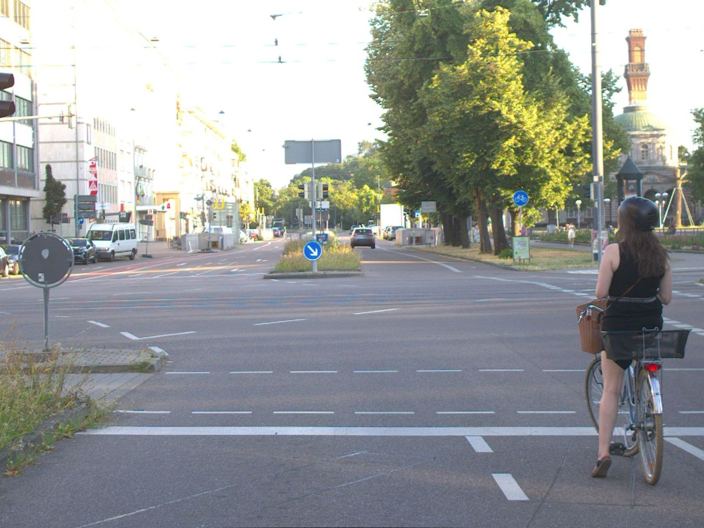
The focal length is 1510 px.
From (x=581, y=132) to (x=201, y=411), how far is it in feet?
182

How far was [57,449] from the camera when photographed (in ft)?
32.9

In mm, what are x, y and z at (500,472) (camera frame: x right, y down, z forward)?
(968, 1347, 9833)

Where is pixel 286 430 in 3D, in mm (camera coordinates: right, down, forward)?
(-511, 1291, 11781)

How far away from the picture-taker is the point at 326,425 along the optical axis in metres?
12.2

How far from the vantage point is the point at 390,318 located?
25.5 metres

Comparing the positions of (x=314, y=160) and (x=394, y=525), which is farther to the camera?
(x=314, y=160)

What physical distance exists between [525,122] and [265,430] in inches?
2082

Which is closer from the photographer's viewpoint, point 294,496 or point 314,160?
point 294,496

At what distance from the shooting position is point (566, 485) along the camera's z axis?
933 centimetres

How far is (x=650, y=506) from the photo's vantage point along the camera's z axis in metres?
8.71

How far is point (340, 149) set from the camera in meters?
53.1

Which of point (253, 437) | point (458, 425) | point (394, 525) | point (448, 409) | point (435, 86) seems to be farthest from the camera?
point (435, 86)

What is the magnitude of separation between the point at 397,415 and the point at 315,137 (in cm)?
4060

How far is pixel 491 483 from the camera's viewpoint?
937 cm

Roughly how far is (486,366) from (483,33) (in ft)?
165

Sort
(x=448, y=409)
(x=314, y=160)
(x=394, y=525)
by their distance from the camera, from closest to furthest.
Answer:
(x=394, y=525), (x=448, y=409), (x=314, y=160)

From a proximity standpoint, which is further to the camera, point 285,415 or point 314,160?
point 314,160

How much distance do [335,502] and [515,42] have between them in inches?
2299

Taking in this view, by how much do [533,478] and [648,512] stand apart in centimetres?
123

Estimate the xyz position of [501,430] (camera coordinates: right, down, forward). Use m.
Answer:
(1.18, 1.30, 11.85)

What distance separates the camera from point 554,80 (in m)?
75.9

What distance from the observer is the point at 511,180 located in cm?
6759
